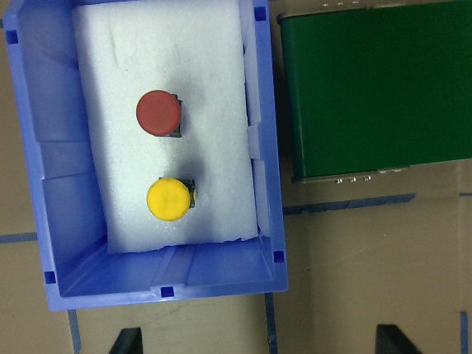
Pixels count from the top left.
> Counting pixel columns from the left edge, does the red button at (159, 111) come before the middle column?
yes
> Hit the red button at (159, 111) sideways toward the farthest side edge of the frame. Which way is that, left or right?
right
